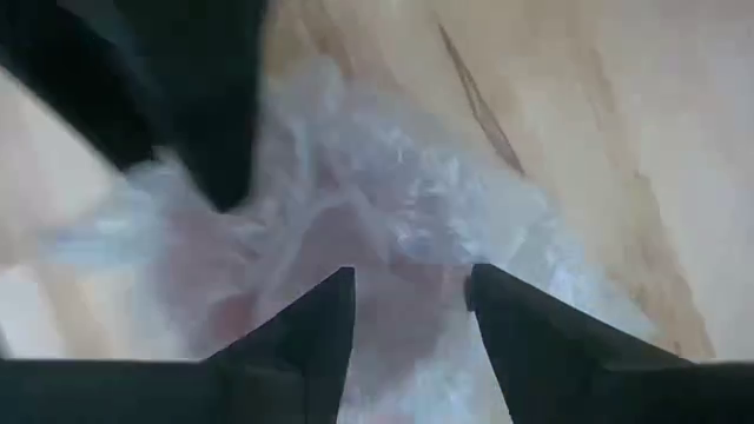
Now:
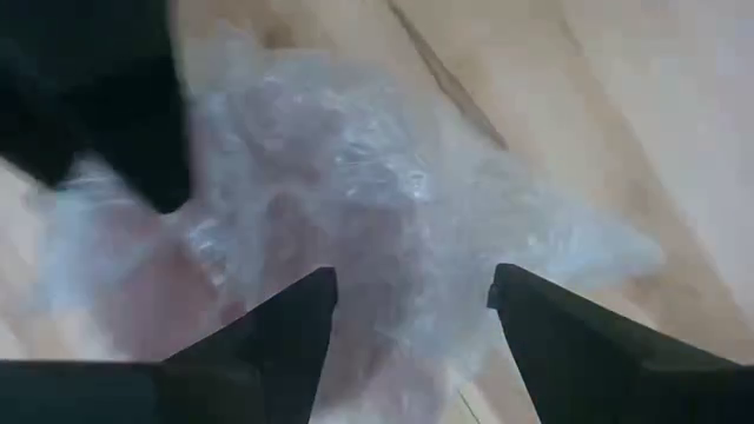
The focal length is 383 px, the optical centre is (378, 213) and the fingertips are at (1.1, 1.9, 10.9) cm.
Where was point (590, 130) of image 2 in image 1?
[607, 172]
